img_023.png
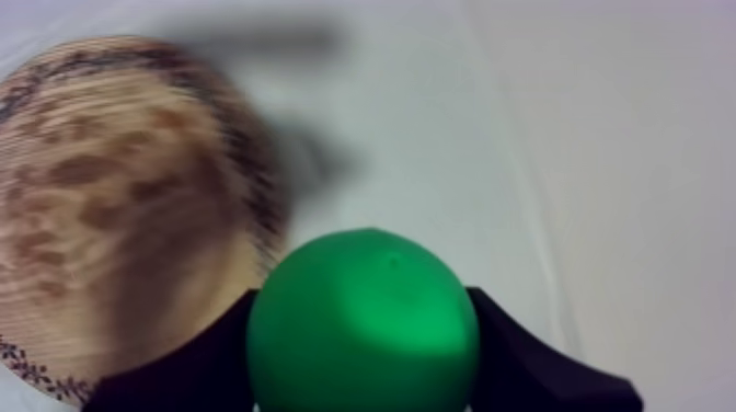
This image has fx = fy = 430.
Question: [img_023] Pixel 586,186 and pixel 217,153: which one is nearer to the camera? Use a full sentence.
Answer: Between pixel 586,186 and pixel 217,153, the one closer to the camera is pixel 217,153.

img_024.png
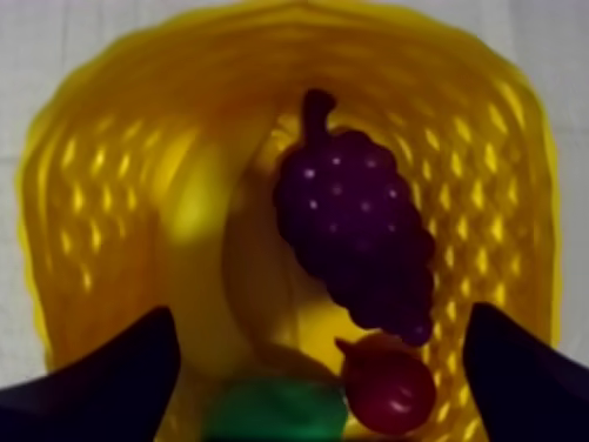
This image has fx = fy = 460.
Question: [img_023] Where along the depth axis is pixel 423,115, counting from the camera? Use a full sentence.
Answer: The distance between the camera and pixel 423,115 comes out to 37.8cm.

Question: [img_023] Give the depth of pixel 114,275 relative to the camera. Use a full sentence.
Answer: Looking through the camera, pixel 114,275 is about 28.4cm away.

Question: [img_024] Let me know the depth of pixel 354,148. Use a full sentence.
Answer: Looking through the camera, pixel 354,148 is about 18.8cm away.

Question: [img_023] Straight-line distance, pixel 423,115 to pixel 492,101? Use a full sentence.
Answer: The estimated distance from pixel 492,101 to pixel 423,115 is 8.1cm.

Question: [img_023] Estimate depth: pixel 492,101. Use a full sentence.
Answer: Pixel 492,101 appears at a camera distance of 40.5cm.

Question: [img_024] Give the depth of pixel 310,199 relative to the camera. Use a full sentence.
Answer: Measured from the camera, pixel 310,199 is 19.0cm away.

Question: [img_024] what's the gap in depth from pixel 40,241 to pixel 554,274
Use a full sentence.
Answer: Depth-wise, pixel 554,274 exceeds pixel 40,241 by 3.0cm.

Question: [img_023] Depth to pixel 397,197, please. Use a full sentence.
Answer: The camera sees pixel 397,197 at a depth of 37.5cm.

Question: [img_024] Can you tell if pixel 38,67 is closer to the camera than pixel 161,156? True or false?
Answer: false

